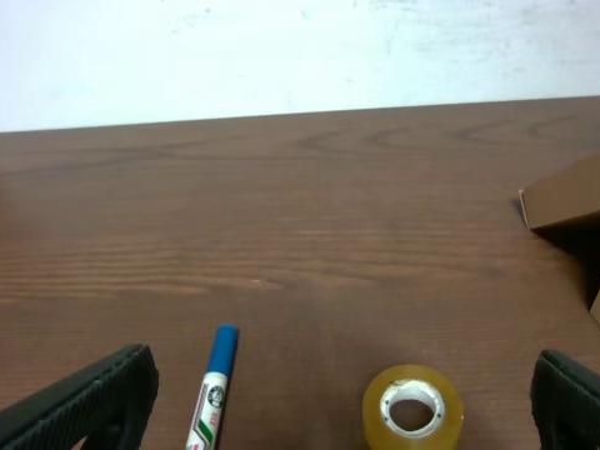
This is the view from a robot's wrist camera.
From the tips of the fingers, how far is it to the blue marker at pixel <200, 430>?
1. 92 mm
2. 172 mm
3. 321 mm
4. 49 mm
2. 172 mm
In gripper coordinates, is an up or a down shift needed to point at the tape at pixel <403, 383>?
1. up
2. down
2. down
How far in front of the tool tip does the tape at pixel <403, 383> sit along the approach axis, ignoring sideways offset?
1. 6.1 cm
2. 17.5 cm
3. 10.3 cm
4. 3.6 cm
3. 10.3 cm
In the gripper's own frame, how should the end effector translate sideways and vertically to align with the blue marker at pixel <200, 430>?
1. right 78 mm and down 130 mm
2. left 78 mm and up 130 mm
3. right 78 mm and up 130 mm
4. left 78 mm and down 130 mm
4. left 78 mm and down 130 mm
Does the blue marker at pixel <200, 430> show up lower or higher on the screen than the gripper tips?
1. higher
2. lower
2. lower
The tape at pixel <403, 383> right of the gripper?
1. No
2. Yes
2. Yes
